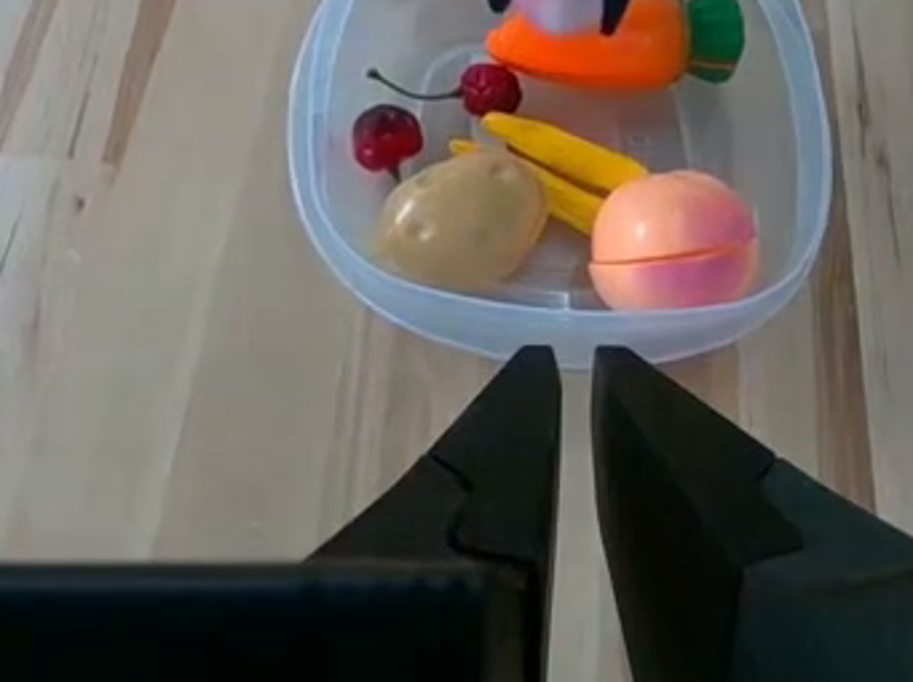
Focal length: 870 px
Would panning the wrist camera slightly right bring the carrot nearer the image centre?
yes
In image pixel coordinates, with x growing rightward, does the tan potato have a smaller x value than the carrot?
yes
